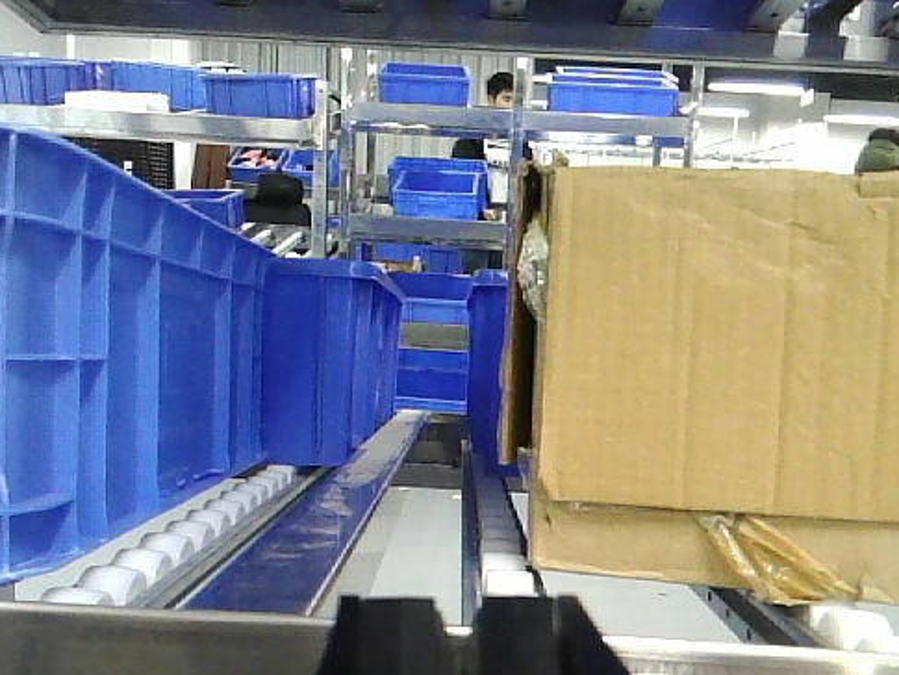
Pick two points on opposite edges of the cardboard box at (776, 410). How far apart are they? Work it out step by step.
True span ≈ 18.9 cm
Endpoints: (776, 171), (776, 598)
Span in pixels = 598 - 171 = 427 px
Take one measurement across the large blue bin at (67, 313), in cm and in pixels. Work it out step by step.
True span ≈ 15.6 cm
Endpoints: (67, 143), (67, 559)
Span in pixels = 559 - 143 = 416 px
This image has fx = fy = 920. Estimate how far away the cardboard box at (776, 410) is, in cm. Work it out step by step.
Depth = focal length × true span / span in pixels = 920 × 18.9 / 427 = 40.7 cm
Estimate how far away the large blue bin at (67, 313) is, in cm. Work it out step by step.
Depth = focal length × true span / span in pixels = 920 × 15.6 / 416 = 34.5 cm
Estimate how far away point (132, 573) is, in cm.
39.0
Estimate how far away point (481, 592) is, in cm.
42.1
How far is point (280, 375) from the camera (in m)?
0.735
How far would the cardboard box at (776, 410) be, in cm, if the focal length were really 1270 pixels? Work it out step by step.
Depth = focal length × true span / span in pixels = 1270 × 18.9 / 427 = 56.2 cm
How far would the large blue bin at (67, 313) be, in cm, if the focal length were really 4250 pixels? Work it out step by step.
Depth = focal length × true span / span in pixels = 4250 × 15.6 / 416 = 159.4 cm
